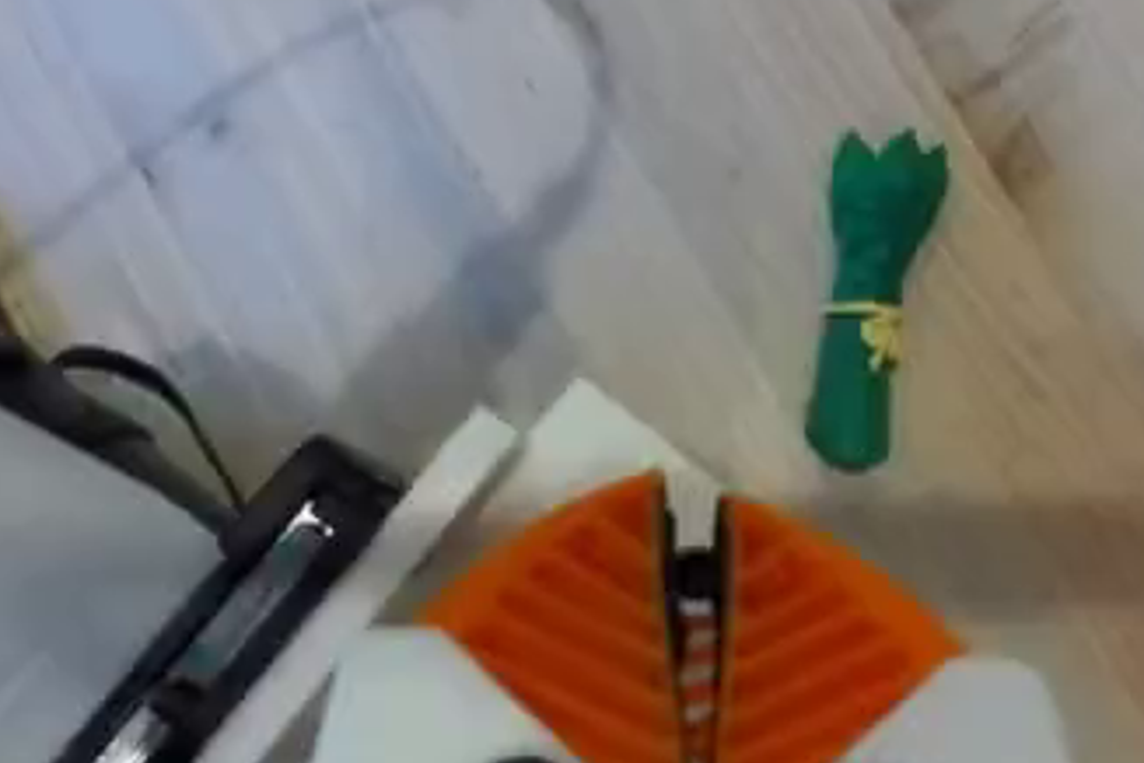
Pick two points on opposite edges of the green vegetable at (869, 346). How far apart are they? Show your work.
Physical size: about 9.7 cm
Edge pixels: (856, 469), (893, 135)
Size in the image = sqrt((893 - 856)^2 + (469 - 135)^2) = 336 px
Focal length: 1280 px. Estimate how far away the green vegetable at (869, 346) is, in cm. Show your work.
Depth = focal length * physical size / size in the image = 1280 * 9.7 / 336 = 37.0 cm
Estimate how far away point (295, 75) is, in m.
0.404
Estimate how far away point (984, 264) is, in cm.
39.2
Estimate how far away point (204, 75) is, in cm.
40.5
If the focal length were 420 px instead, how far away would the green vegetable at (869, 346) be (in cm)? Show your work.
Depth = focal length * physical size / size in the image = 420 * 9.7 / 336 = 12.1 cm
